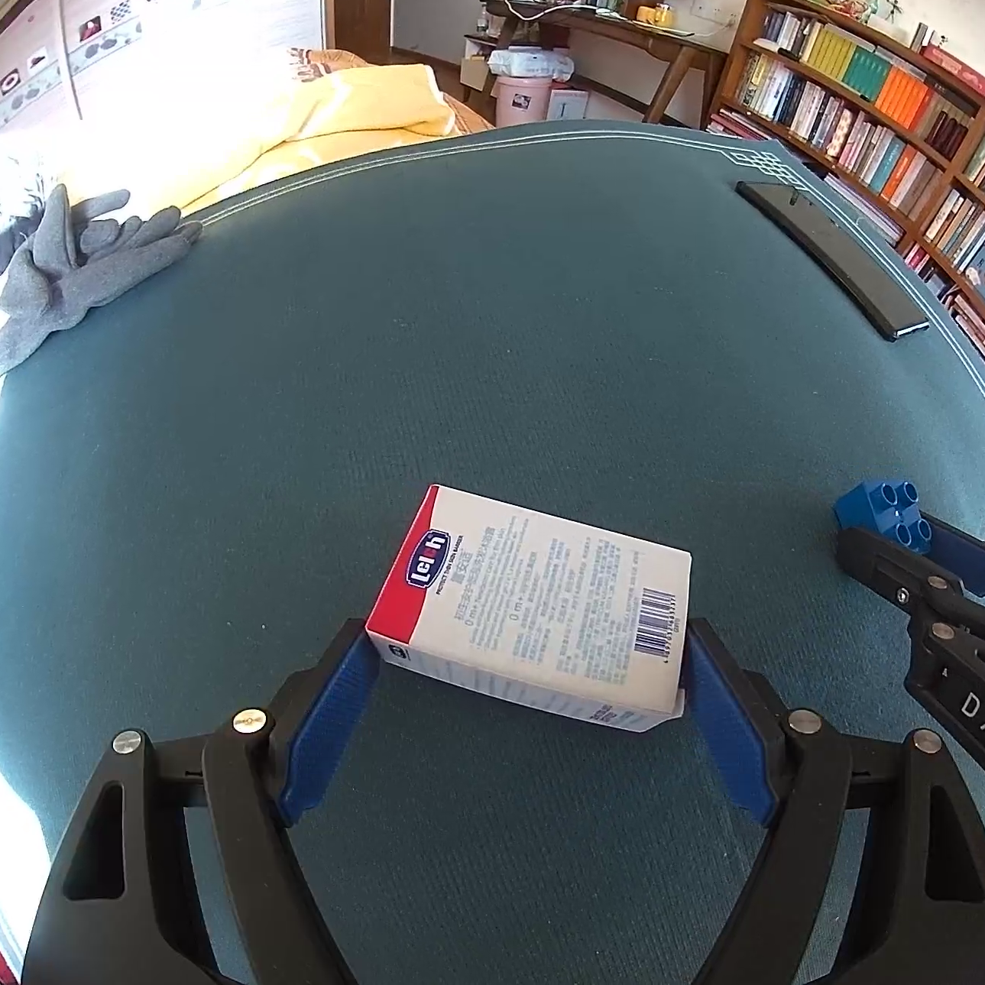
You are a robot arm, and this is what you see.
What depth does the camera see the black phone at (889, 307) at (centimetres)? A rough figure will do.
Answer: 22 centimetres
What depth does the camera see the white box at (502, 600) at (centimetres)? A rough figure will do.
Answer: 11 centimetres
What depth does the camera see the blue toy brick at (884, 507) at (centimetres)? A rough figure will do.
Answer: 13 centimetres
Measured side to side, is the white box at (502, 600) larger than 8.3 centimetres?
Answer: No
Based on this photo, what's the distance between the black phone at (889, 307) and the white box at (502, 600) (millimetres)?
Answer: 309 millimetres
